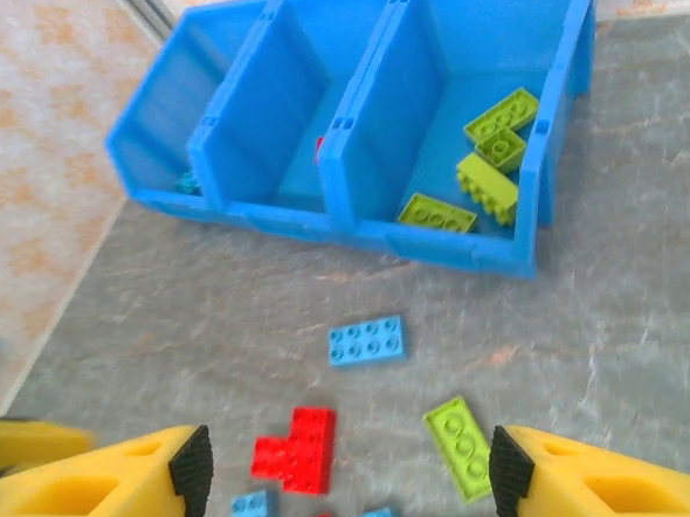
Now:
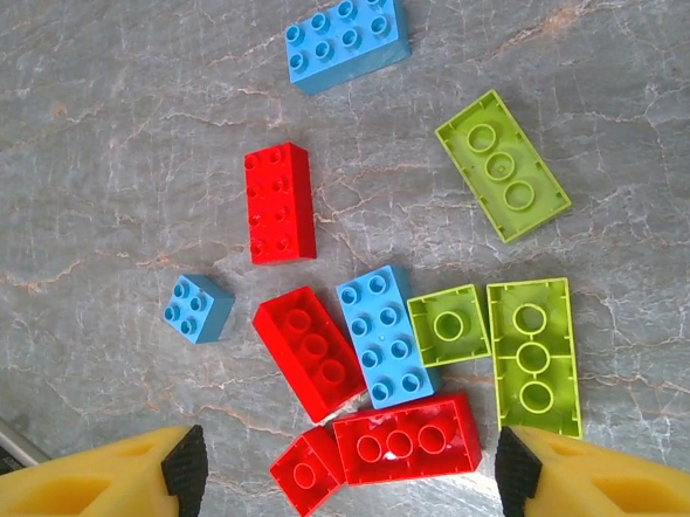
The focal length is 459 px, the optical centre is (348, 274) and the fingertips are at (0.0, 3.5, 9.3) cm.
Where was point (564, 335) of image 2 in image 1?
out of view
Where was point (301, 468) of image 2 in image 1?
out of view
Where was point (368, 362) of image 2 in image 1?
out of view
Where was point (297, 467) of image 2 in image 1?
out of view
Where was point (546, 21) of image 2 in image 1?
[492, 356]
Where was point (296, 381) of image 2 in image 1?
out of view
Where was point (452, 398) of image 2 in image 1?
out of view
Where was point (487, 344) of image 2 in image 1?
out of view
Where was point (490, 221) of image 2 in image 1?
[457, 483]
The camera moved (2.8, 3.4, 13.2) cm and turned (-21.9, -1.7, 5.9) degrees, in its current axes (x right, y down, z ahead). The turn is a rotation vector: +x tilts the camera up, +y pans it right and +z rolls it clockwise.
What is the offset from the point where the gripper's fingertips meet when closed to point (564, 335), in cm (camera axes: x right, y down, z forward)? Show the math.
Same point in image 1: out of view, so can't triangulate
Depth ≈ 18.8 cm
Right of the camera = (x - centre x) * depth / focal length = (564 - 348) * 18.8 / 459 = 8.8 cm
Down from the camera = (y - centre y) * depth / focal length = (335 - 274) * 18.8 / 459 = 2.5 cm
Offset = (right, down, depth) - fingertips = (8.8, 2.5, 18.8) - (0.0, 3.5, 9.3) = (8.8, -1.0, 9.5) cm
Between the fingers? no
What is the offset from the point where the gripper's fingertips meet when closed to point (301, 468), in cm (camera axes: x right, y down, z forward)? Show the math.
Same point in image 1: out of view, so can't triangulate
Depth ≈ 23.6 cm
Right of the camera = (x - centre x) * depth / focal length = (301 - 348) * 23.6 / 459 = -2.4 cm
Down from the camera = (y - centre y) * depth / focal length = (468 - 274) * 23.6 / 459 = 10.0 cm
Offset = (right, down, depth) - fingertips = (-2.4, 10.0, 23.6) - (0.0, 3.5, 9.3) = (-2.4, 6.5, 14.3) cm
Between the fingers? no
